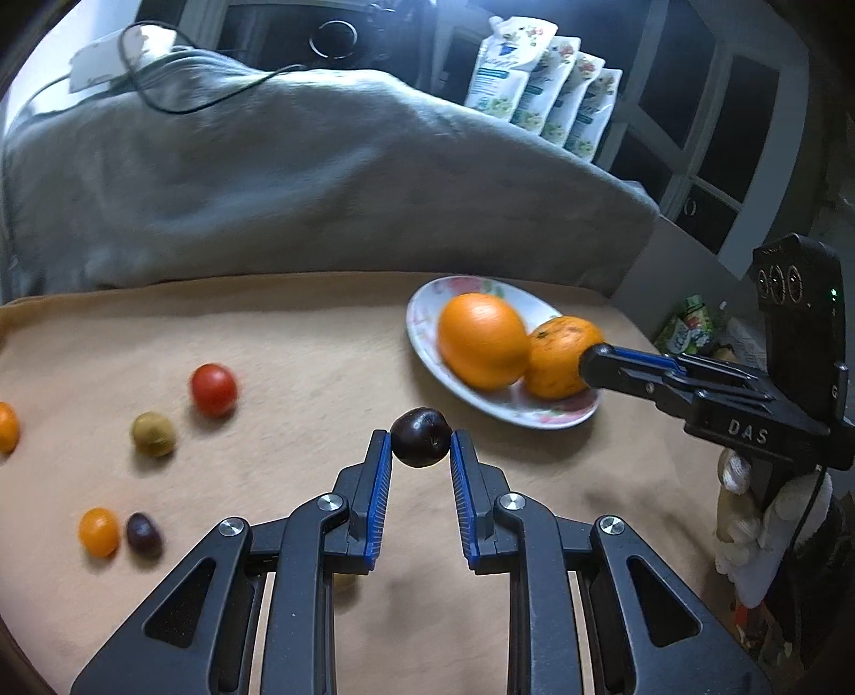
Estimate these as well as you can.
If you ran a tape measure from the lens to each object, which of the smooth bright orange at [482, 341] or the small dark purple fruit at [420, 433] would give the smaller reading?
the small dark purple fruit
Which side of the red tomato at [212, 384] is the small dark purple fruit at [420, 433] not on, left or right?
left
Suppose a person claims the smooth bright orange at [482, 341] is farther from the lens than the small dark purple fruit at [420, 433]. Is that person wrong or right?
right
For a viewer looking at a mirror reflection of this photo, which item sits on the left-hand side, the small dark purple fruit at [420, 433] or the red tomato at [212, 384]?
the small dark purple fruit
